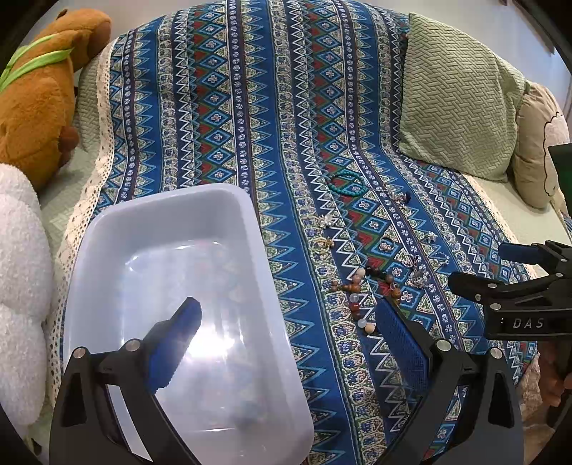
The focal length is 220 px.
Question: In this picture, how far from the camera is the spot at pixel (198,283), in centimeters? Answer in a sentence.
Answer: From the lens, the spot at pixel (198,283) is about 24.3 centimeters away.

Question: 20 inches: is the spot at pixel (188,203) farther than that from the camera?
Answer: nope

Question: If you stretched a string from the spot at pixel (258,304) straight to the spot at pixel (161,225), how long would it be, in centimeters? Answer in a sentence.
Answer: The spot at pixel (161,225) lies at a distance from the spot at pixel (258,304) of about 16.8 centimeters.

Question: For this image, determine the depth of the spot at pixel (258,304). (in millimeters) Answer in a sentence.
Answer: The z-distance from the camera to the spot at pixel (258,304) is 176 millimeters.

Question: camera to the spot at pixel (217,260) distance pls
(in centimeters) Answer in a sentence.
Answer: The spot at pixel (217,260) lies at roughly 26.2 centimeters from the camera.

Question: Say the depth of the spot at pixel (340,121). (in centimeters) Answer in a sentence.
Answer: The spot at pixel (340,121) has a depth from the camera of 37.3 centimeters.

